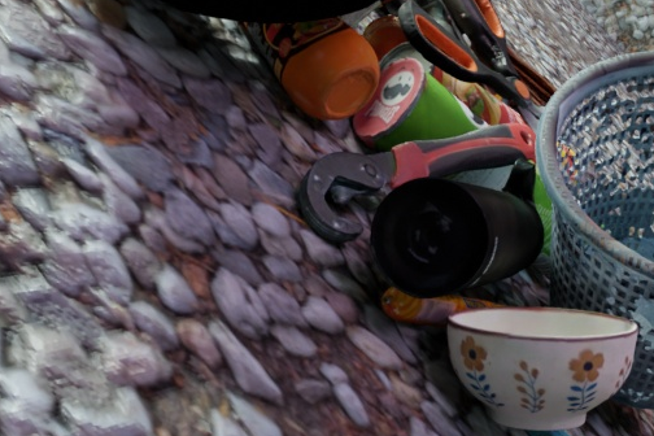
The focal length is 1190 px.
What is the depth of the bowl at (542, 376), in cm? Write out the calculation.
Edge pixels: (449, 360), (634, 360)
Actual size across the view ≈ 11.0 cm
Size in the image = 634 − 449 = 185 px
Distance = focal length × actual size / size in the image = 1190 × 11.0 / 185 = 70.8 cm
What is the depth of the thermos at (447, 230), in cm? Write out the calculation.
Edge pixels: (370, 236), (545, 236)
Actual size across the view ≈ 11.4 cm
Size in the image = 545 − 370 = 175 px
Distance = focal length × actual size / size in the image = 1190 × 11.4 / 175 = 77.5 cm
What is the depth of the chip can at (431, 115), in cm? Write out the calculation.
Edge pixels: (354, 116), (555, 240)
Actual size across the view ≈ 18.7 cm
Size in the image = √((555 − 354)² + (240 − 116)²) = 236 px
Distance = focal length × actual size / size in the image = 1190 × 18.7 / 236 = 94.3 cm
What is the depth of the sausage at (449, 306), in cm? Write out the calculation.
Edge pixels: (383, 291), (504, 305)
Actual size across the view ≈ 7.7 cm
Size in the image = √((504 − 383)² + (305 − 291)²) = 122 px
Distance = focal length × actual size / size in the image = 1190 × 7.7 / 122 = 75.1 cm
